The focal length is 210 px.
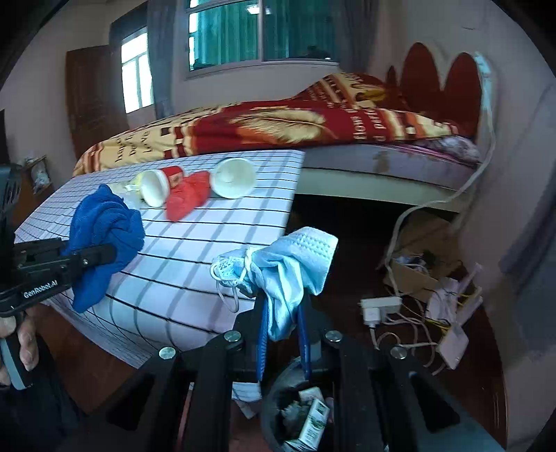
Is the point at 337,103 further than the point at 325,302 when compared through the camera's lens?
Yes

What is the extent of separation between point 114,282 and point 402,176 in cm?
78.4

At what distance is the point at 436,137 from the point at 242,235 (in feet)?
2.288

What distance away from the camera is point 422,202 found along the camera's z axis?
66.1 centimetres

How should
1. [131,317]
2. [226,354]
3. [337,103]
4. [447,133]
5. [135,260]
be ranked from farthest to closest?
[337,103], [447,133], [135,260], [131,317], [226,354]

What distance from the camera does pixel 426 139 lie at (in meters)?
0.521

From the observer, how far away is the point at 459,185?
1.868 ft

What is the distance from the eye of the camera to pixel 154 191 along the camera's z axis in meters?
0.340

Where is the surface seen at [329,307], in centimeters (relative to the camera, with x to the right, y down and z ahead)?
(16.2, 22.3, 66.9)

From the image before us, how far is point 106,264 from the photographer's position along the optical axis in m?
0.153

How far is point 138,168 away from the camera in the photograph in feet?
1.912

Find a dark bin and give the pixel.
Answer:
(278, 410)

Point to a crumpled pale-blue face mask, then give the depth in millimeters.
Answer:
(295, 264), 106 millimeters

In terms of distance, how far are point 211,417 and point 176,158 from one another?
752mm

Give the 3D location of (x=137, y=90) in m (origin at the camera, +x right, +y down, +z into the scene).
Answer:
(-1.917, -2.000, 1.834)

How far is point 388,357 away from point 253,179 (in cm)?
32.3

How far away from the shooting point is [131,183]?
380mm

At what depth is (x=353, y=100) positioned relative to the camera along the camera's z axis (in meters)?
1.055

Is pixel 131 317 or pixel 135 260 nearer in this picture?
pixel 131 317
